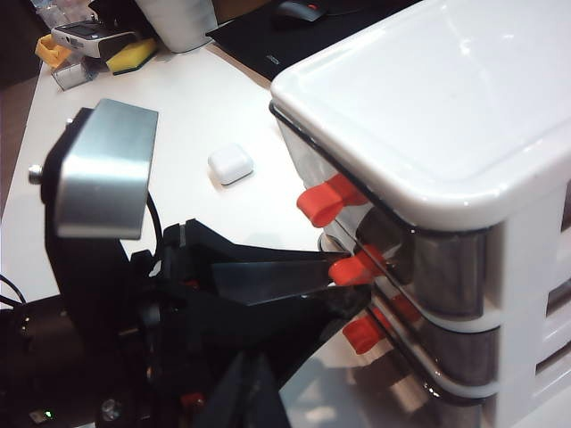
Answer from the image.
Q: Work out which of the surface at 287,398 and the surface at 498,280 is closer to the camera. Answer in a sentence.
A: Weighing the surface at 287,398 against the surface at 498,280 for camera distance, the nearer is the surface at 498,280.
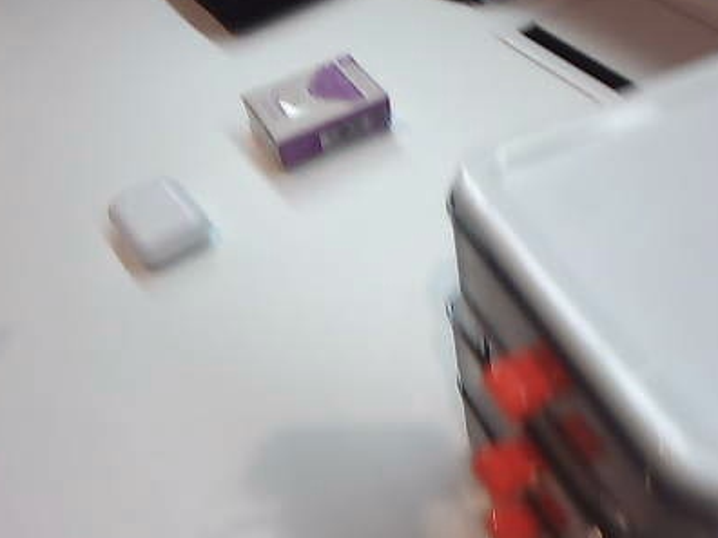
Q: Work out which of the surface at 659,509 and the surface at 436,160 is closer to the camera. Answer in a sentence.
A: Weighing the surface at 659,509 against the surface at 436,160 for camera distance, the nearer is the surface at 659,509.
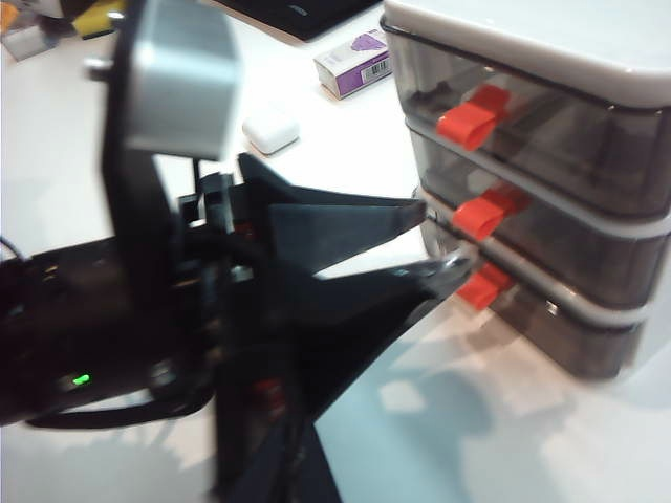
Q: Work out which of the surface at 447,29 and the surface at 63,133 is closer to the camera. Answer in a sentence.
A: Weighing the surface at 447,29 against the surface at 63,133 for camera distance, the nearer is the surface at 447,29.
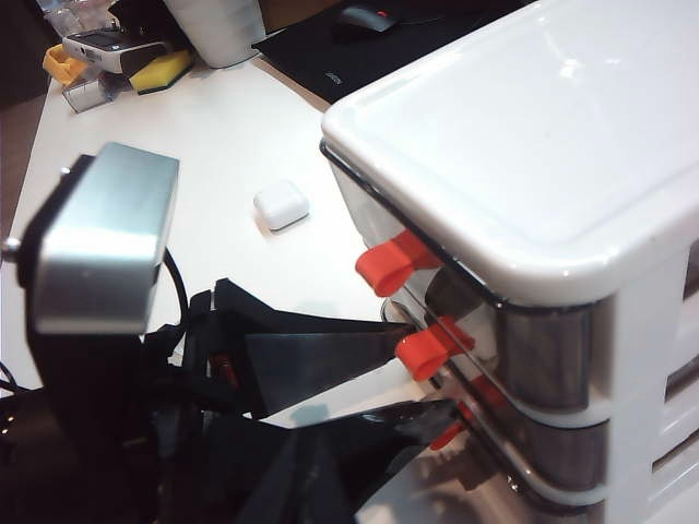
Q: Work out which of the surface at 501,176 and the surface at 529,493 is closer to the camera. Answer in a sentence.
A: Weighing the surface at 501,176 against the surface at 529,493 for camera distance, the nearer is the surface at 501,176.
